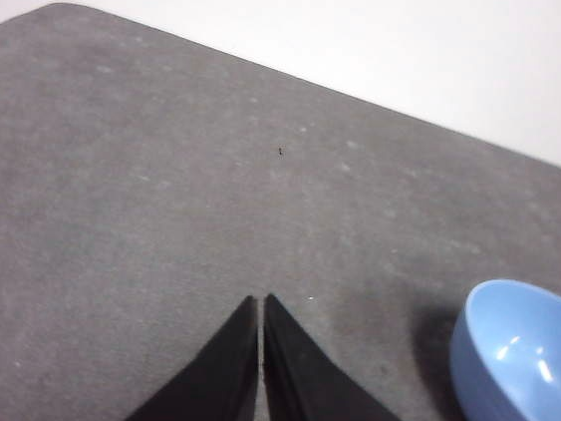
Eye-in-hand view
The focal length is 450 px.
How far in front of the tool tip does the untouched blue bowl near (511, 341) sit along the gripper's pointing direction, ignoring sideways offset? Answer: Roughly 15.0 centimeters ahead of the tips.
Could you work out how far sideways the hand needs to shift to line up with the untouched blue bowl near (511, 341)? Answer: 16.8 centimeters to the right, roughly.
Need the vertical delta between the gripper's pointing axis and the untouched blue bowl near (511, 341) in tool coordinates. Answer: Approximately 12.6 centimeters down.
